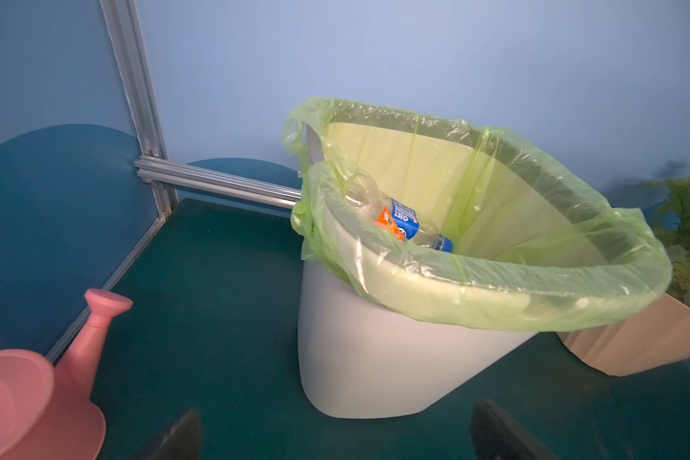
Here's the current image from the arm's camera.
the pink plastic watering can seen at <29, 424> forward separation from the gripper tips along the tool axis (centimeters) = 7.1
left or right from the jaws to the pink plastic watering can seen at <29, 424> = left
